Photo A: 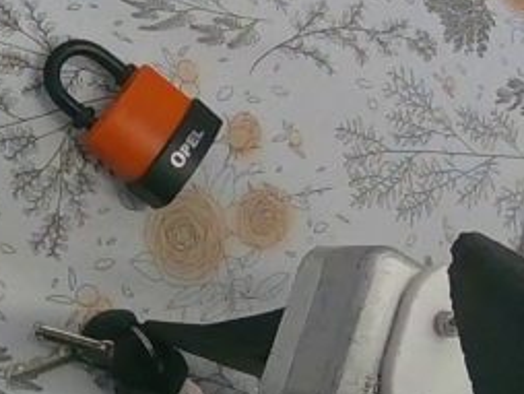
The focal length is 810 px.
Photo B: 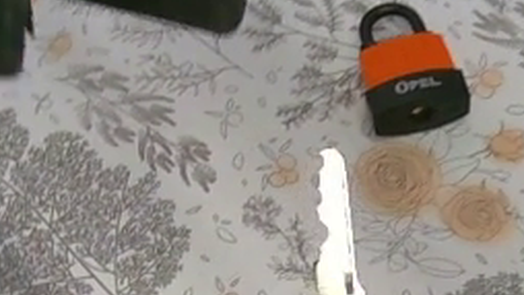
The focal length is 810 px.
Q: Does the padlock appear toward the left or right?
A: right
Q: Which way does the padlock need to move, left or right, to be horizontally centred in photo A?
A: right
